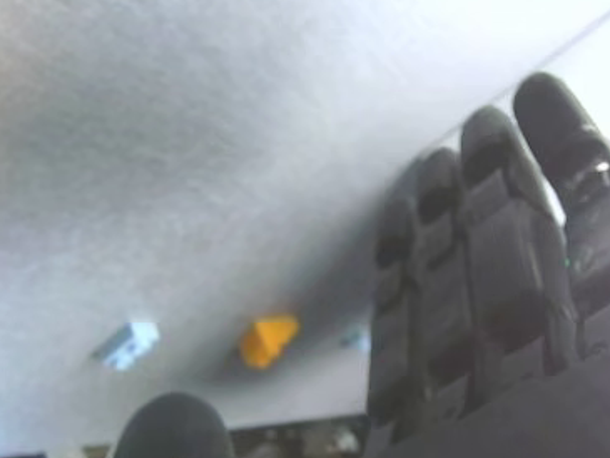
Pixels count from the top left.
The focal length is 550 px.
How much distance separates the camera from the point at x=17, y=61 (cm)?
17.7
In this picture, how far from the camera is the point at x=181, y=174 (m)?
0.239
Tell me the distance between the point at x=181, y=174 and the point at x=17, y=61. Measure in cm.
7.3
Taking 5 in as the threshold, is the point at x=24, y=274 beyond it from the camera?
Yes.
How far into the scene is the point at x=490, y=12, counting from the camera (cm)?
22.7
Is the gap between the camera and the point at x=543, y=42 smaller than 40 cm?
Yes.
